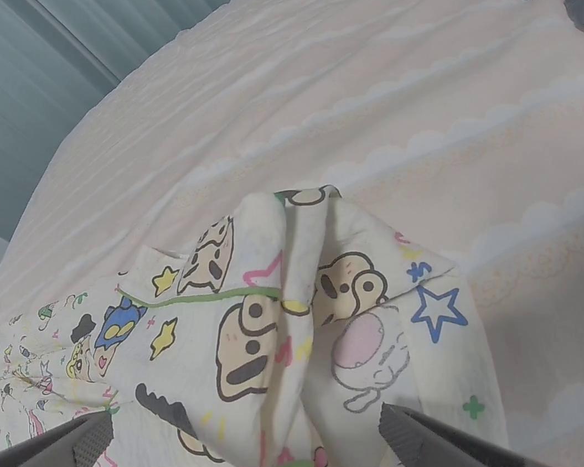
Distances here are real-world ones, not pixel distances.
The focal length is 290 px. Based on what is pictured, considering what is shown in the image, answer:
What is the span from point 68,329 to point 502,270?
1.015 feet

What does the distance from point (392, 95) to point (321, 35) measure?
181mm

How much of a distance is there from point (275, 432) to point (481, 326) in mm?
92

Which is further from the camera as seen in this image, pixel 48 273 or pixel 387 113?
pixel 48 273

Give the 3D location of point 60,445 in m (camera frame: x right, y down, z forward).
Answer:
(-0.056, 0.052, 0.044)

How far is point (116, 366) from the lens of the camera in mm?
122

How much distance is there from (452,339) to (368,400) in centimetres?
4.3

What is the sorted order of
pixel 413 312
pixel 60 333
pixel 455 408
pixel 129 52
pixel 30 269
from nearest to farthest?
pixel 455 408 < pixel 413 312 < pixel 60 333 < pixel 30 269 < pixel 129 52

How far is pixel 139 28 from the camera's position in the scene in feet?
3.565

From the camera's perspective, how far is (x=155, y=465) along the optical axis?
9.8cm

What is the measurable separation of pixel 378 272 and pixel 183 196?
0.611ft

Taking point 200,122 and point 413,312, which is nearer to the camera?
point 413,312

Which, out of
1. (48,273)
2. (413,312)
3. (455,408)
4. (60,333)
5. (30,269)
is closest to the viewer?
(455,408)

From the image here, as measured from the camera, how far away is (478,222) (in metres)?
0.132

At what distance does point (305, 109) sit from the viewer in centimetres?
23.9

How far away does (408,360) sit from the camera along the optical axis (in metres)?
0.110

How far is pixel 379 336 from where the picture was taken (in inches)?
4.76

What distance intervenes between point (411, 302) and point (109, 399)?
7.48 inches

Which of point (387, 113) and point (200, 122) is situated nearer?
point (387, 113)

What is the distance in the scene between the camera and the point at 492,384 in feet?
0.302

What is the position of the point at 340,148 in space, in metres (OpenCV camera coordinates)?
(0.033, -0.057, 0.195)

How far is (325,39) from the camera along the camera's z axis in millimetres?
310

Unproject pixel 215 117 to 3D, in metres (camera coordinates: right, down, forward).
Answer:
(-0.084, -0.137, 0.318)
